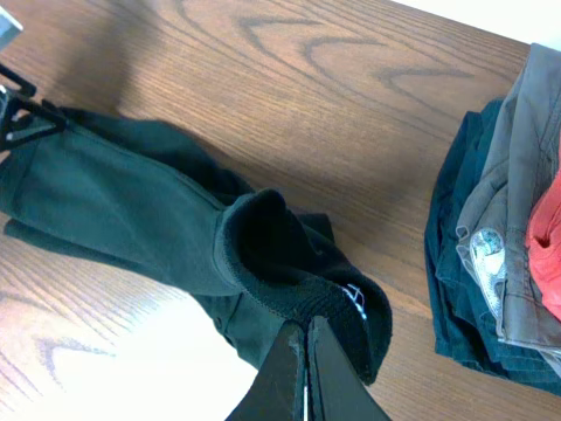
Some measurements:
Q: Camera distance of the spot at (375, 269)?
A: 40.7 centimeters
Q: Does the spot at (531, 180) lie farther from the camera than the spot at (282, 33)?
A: no
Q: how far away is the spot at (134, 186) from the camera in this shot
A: 43.0 centimeters
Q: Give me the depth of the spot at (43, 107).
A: 45.4 centimeters
